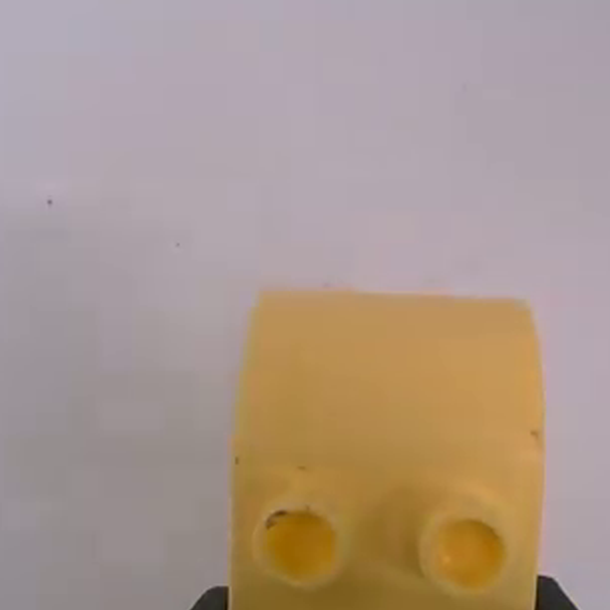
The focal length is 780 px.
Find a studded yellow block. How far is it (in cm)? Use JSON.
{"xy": [387, 417], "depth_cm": 7.5}
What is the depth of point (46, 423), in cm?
14.6
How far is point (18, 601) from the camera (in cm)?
14.4
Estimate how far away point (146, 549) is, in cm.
14.7
